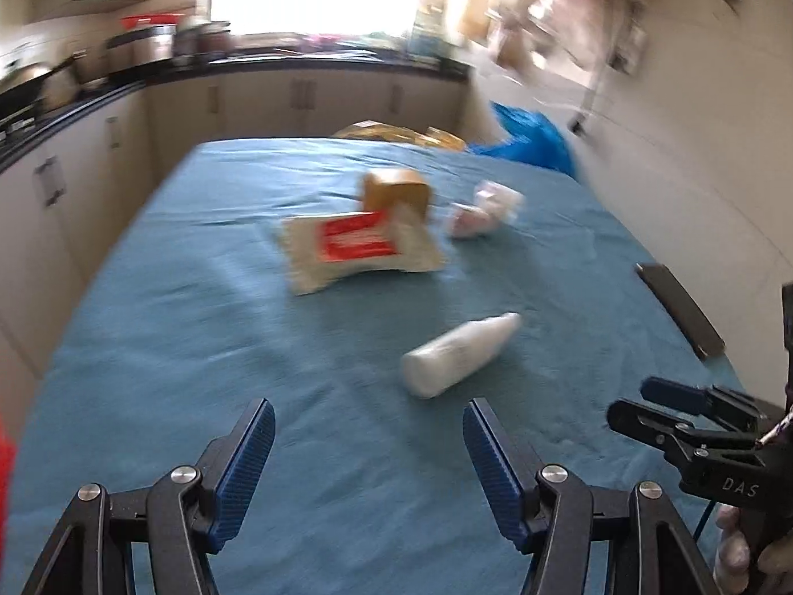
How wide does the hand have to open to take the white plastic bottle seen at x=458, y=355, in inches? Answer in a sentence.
The estimated width of the white plastic bottle seen at x=458, y=355 is 1.2 inches.
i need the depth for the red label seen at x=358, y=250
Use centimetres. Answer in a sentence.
Measured from the camera, the red label seen at x=358, y=250 is 27.1 centimetres away.
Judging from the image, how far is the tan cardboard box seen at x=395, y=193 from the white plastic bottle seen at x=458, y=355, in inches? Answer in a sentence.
The vector from the tan cardboard box seen at x=395, y=193 to the white plastic bottle seen at x=458, y=355 has a length of 6.2 inches.
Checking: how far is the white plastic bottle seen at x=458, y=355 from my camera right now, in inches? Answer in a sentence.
The camera sees the white plastic bottle seen at x=458, y=355 at a depth of 7.9 inches.
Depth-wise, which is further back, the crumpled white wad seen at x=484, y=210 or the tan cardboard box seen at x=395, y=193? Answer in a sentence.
Of the two, the crumpled white wad seen at x=484, y=210 and the tan cardboard box seen at x=395, y=193, the farther is the crumpled white wad.
